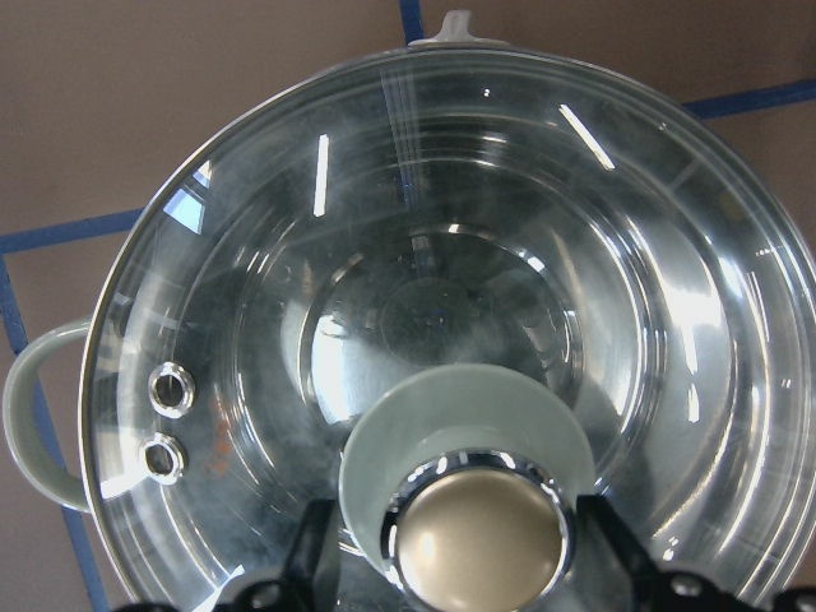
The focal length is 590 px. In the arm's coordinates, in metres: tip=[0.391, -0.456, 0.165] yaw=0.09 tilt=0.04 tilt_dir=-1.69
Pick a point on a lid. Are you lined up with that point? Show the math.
Lid: pixel (633, 309)
Spot straight below the gripper: (455, 523)
Gap right in the picture ~ 0.078 m
Gap up in the picture ~ 0.046 m
Picture right, in the arm's axes = (cos(yaw), sin(yaw)) = (cos(0.09), sin(0.09)) = (0.996, 0.090)
Picture up, in the arm's axes = (-sin(yaw), cos(yaw)) = (-0.090, 0.996)
Move = gap right * picture right + gap up * picture up = 0.078 * (0.996, 0.090) + 0.046 * (-0.090, 0.996) = (0.074, 0.053) m
Goal = tip + move = (0.391, -0.456) + (0.074, 0.053) = (0.465, -0.403) m
Distance to move = sqrt(0.074**2 + 0.053**2) = 0.091 m
Lined up (within 0.02 m)? 0.091 >= 0.02, so no
